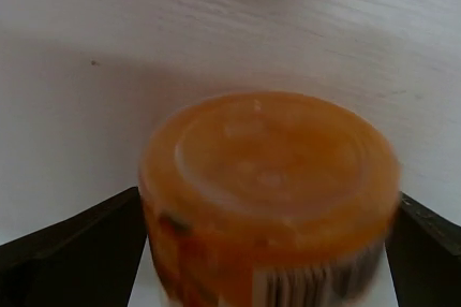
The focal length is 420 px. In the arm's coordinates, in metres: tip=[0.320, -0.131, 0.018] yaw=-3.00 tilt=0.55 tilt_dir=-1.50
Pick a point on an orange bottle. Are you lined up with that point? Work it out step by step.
Orange bottle: at (270, 195)
Where the gripper would land: (263, 199)
Gap right in the image: about 0.003 m
Gap up in the image: about 0.019 m
Image right, in the arm's axes = (cos(yaw), sin(yaw)) = (cos(-3.00), sin(-3.00)) = (-0.990, -0.141)
Image up, in the arm's axes = (-sin(yaw), cos(yaw)) = (0.141, -0.990)
Move = gap right * image right + gap up * image up = 0.003 * (-0.990, -0.141) + 0.019 * (0.141, -0.990) = (0.000, -0.019) m
Target = tip + move = (0.320, -0.131) + (0.000, -0.019) = (0.320, -0.150) m
Length of the move = sqrt(0.000^2 + (-0.019)^2) = 0.019 m
Lined up (within 0.02 m)? 0.019 < 0.02, so yes
